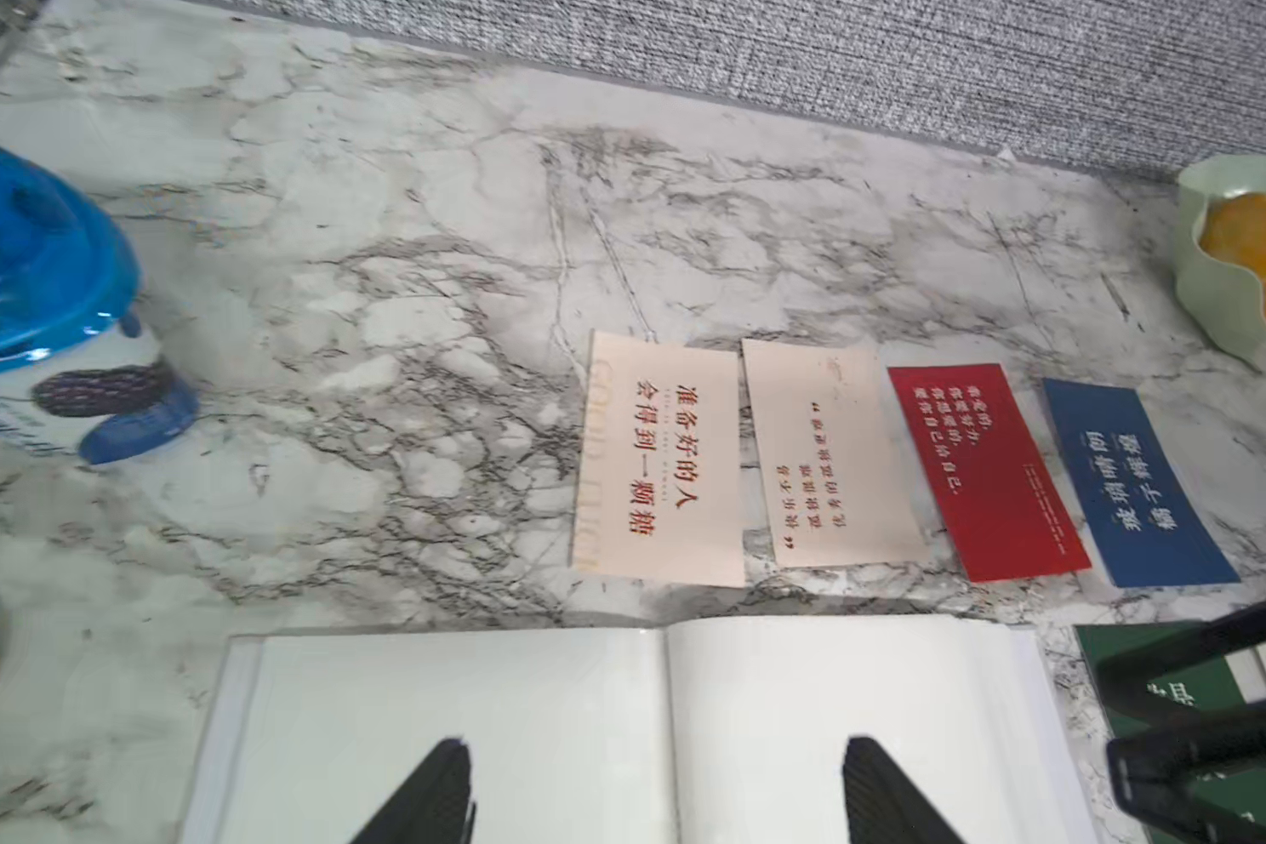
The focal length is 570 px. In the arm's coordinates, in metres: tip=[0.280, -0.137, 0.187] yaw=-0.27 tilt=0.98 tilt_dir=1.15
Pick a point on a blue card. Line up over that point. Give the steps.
Blue card: at (1159, 550)
Where the gripper would land: (559, 766)
Gap right in the image ≈ 0.367 m
Gap up in the image ≈ 0.113 m
Image right, in the arm's axes = (cos(yaw), sin(yaw)) = (cos(-0.27), sin(-0.27)) = (0.964, -0.267)
Image up, in the arm's axes = (-sin(yaw), cos(yaw)) = (0.267, 0.964)
Move = gap right × image right + gap up × image up = 0.367 × (0.964, -0.267) + 0.113 × (0.267, 0.964) = (0.384, 0.011) m
New position = tip + move = (0.280, -0.137) + (0.384, 0.011) = (0.664, -0.126) m
Length of the move = √(0.384² + 0.011²) = 0.384 m
Lined up already (within 0.02 m)? 0.384 ≥ 0.02, so no
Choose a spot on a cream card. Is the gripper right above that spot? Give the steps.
Cream card: at (659, 471)
Where the gripper would land: (559, 766)
Gap right in the image ≈ 0.046 m
Gap up in the image ≈ 0.134 m
Image right, in the arm's axes = (cos(yaw), sin(yaw)) = (cos(-0.27), sin(-0.27)) = (0.964, -0.267)
Image up, in the arm's axes = (-sin(yaw), cos(yaw)) = (0.267, 0.964)
Move = gap right × image right + gap up × image up = 0.046 × (0.964, -0.267) + 0.134 × (0.267, 0.964) = (0.080, 0.117) m
New position = tip + move = (0.280, -0.137) + (0.080, 0.117) = (0.360, -0.020) m
Length of the move = √(0.080² + 0.117²) = 0.142 m
Lined up (within 0.02 m)? 0.142 ≥ 0.02, so no
